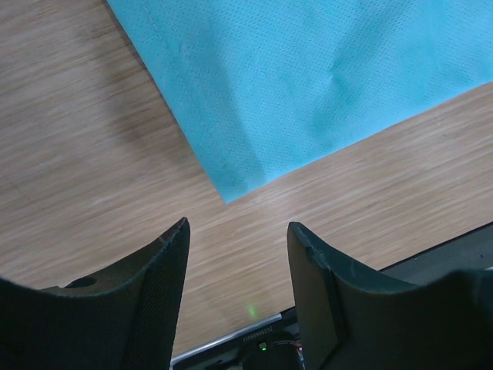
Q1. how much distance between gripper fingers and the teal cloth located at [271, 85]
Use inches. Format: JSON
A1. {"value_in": 2.7}

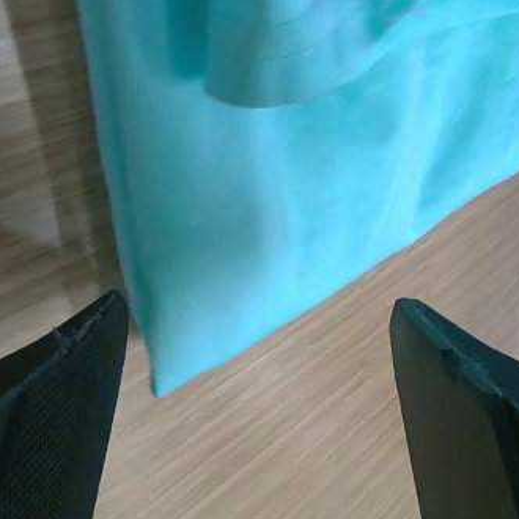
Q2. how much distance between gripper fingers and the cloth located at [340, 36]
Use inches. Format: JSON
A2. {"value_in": 2.5}

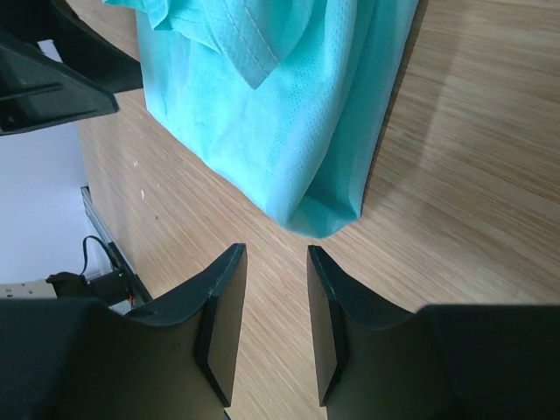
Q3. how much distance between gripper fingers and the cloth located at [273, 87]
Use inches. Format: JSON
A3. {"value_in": 2.9}

